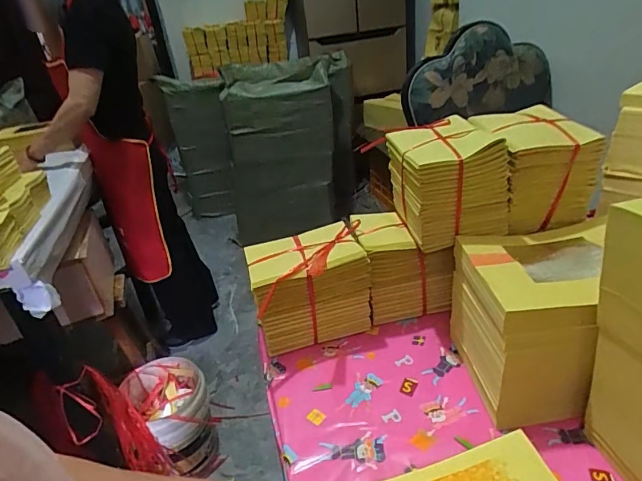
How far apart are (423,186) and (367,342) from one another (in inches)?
9.79

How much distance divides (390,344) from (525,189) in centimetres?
28.1

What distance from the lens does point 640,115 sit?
1.925 feet

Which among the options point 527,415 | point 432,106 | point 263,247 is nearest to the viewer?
point 527,415

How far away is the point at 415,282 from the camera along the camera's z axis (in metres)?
0.655

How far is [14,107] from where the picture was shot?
82.51 inches

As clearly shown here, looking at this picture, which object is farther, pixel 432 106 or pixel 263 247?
pixel 432 106

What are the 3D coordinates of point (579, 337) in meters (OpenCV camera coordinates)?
(0.274, 0.103, 0.468)

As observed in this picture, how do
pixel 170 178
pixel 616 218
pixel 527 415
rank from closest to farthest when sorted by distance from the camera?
1. pixel 616 218
2. pixel 527 415
3. pixel 170 178

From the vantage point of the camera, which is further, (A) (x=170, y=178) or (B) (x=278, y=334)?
(A) (x=170, y=178)

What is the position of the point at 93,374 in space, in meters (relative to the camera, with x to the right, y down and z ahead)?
(-0.551, 0.324, 1.070)

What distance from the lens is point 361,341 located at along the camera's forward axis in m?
0.658

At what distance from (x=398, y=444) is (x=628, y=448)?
228 millimetres

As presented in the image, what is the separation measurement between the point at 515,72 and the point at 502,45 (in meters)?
0.077

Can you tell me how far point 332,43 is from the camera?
2.429m

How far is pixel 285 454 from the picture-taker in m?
0.517

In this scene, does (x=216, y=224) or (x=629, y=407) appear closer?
(x=629, y=407)

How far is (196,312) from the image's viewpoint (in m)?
1.931

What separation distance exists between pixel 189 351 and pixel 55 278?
27.37 inches

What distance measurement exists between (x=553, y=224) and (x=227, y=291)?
167.2 cm

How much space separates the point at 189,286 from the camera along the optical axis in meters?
1.925

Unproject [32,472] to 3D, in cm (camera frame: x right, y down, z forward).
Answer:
(-15.9, 12.8, 24.4)

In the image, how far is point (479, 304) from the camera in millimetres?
523
